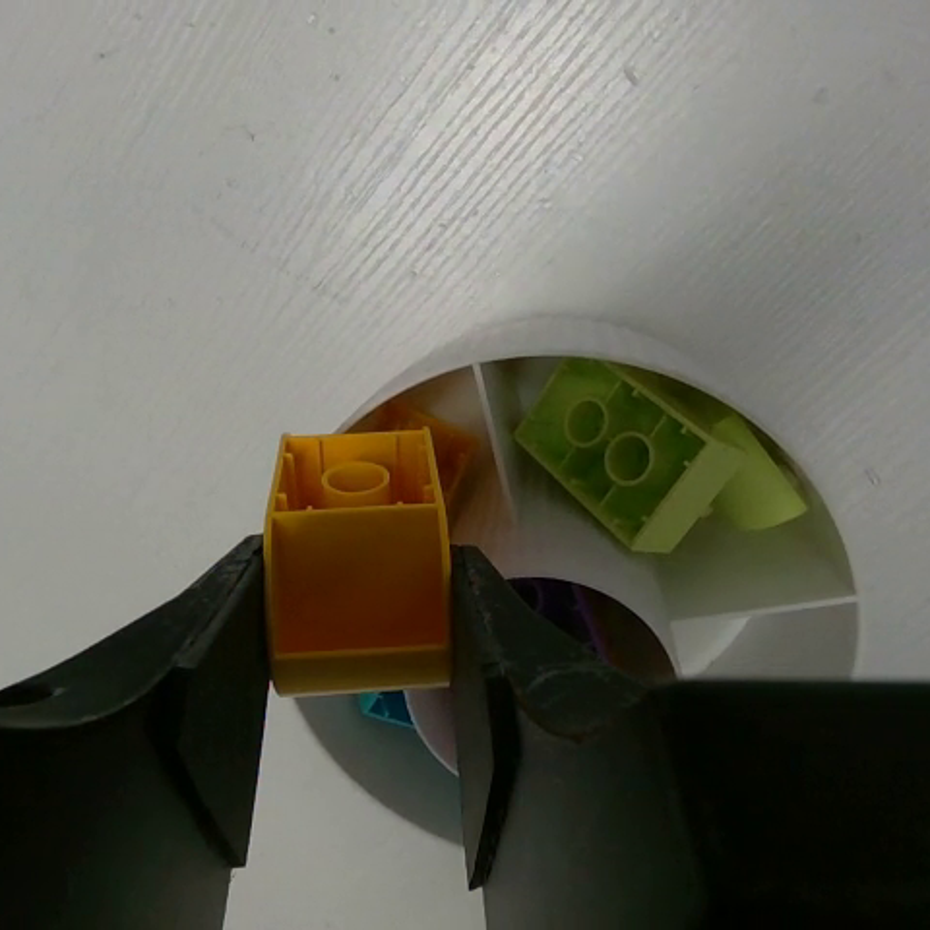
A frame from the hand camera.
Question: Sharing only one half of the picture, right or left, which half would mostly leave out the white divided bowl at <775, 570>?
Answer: left

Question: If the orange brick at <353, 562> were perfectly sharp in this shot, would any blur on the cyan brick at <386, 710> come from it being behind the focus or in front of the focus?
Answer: behind the focus

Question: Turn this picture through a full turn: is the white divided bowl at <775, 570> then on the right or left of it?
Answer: right

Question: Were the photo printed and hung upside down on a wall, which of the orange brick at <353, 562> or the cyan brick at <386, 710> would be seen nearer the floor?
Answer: the orange brick

